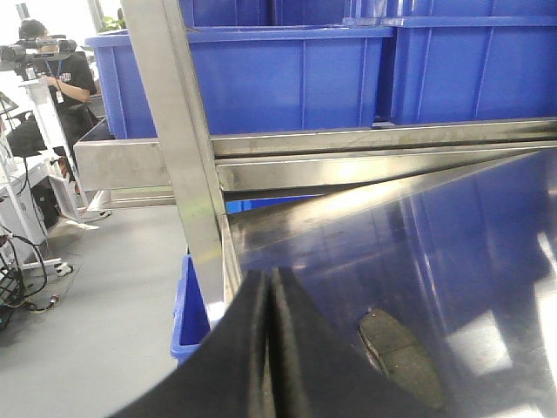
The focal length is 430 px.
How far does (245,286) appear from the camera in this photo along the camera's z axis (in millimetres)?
108

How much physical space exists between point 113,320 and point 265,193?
1421 millimetres

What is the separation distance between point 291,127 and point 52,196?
7.788ft

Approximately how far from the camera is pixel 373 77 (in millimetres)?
703

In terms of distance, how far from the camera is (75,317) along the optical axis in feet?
6.009

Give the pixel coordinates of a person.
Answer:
(53, 74)

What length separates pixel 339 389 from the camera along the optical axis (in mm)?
65

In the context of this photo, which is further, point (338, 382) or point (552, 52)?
point (552, 52)

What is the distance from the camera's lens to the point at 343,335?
1.139ft

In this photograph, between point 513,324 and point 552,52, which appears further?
point 552,52

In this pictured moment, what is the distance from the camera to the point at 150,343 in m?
1.610

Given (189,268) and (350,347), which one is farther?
(189,268)

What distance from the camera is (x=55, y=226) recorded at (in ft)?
8.831

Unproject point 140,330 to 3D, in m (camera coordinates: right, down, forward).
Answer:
(-0.502, 0.552, 1.691)

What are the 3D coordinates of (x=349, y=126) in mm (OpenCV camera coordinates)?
(138, -108, 734)

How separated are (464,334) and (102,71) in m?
0.582

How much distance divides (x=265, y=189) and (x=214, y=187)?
0.237 ft

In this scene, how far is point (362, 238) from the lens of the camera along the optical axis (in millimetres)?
484
